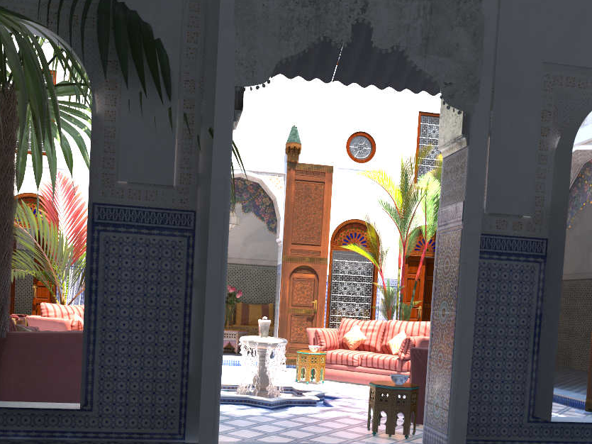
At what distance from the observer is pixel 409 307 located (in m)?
7.38

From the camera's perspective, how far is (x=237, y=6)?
9.31 ft

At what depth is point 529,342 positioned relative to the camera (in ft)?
10.6

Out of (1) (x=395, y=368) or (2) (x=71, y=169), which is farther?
(1) (x=395, y=368)

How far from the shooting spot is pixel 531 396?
10.5ft

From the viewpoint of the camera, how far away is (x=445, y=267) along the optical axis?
306 cm

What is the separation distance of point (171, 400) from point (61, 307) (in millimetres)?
3488

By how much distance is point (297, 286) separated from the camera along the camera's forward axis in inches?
302

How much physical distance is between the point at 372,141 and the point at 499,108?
4824mm

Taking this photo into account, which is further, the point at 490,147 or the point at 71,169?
the point at 71,169

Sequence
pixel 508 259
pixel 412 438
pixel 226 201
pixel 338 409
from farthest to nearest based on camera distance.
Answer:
pixel 338 409 > pixel 412 438 > pixel 508 259 > pixel 226 201

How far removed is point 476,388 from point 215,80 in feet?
6.57

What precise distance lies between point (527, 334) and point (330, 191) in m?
4.81

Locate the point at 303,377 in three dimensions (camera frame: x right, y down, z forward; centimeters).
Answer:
(8, 162, 635)

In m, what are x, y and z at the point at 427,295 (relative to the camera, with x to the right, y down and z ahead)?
(1.73, 0.96, 8.18)

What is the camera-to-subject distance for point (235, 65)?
2807 millimetres

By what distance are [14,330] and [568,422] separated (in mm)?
3097

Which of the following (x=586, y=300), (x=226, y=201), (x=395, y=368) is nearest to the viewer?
(x=226, y=201)

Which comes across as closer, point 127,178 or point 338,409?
point 127,178

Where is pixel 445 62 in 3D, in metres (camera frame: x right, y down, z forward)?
(0.67, -0.70, 3.00)

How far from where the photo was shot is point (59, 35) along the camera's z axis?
9.71 ft

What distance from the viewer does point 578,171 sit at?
20.9 ft

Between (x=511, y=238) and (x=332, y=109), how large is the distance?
16.6ft
